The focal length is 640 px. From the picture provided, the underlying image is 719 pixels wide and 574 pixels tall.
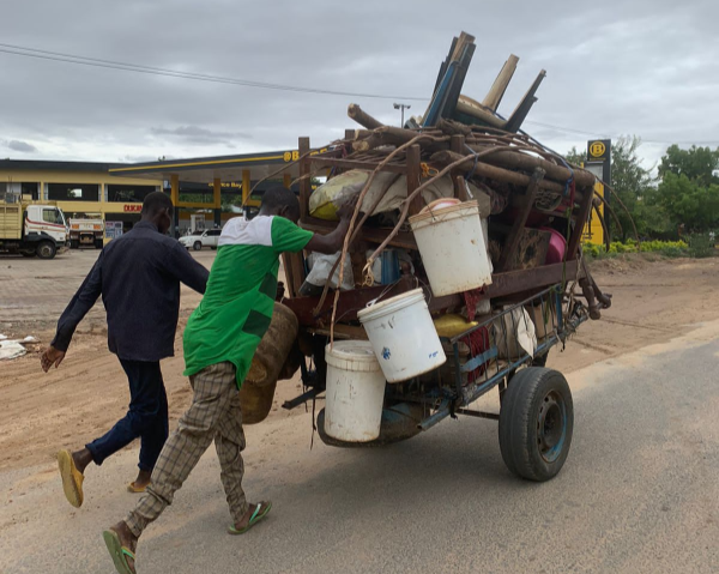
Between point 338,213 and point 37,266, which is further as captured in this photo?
point 37,266

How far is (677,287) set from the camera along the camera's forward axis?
16.0m

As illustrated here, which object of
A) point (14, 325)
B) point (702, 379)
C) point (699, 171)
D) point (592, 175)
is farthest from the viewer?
point (699, 171)

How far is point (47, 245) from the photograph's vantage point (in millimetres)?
28531

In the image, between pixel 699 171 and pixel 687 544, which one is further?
pixel 699 171

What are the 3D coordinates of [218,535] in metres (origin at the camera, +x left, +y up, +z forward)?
(0.75, -1.33, 3.44)

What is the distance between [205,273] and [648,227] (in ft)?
97.0

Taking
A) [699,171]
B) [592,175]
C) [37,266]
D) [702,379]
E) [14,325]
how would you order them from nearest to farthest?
1. [592,175]
2. [702,379]
3. [14,325]
4. [37,266]
5. [699,171]

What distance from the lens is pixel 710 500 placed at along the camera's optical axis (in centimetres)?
377

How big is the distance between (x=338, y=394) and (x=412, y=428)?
1.79 feet

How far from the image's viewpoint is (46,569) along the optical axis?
312cm

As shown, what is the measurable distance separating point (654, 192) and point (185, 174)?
26.0m

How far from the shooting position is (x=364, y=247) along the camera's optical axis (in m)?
3.92

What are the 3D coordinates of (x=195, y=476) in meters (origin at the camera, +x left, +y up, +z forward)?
(1.08, -1.25, 4.24)

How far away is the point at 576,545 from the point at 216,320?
2.16 meters

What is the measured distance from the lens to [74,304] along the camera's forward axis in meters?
3.86

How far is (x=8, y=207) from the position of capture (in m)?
27.5

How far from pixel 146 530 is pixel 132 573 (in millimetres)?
700

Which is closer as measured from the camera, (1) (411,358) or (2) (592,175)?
(1) (411,358)

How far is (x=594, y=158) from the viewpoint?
21.7m

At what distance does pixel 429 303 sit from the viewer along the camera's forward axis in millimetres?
3559

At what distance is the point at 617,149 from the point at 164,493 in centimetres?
3328

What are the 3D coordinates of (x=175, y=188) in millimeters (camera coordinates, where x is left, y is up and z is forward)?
(11008, 5880, 38500)
